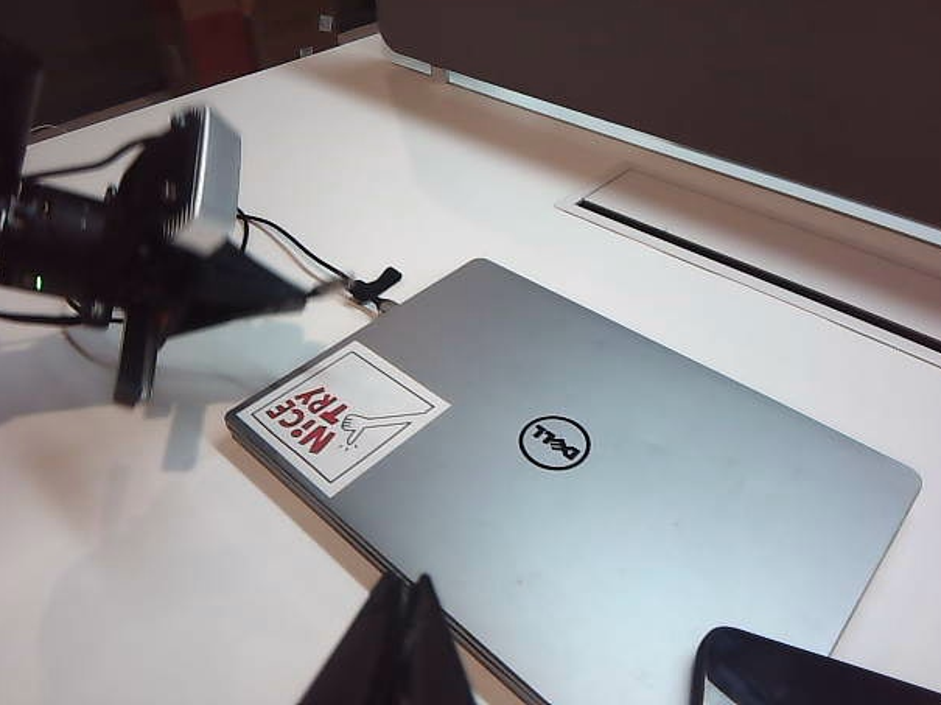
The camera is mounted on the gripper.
The phone at (778, 673) lies roughly 254 mm from the fingertips.
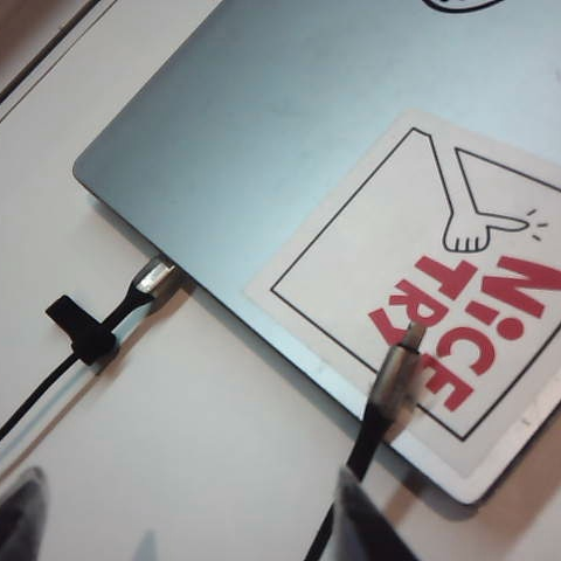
The red-lettered sticker at (436, 293) lies roughly 99 mm from the fingertips.
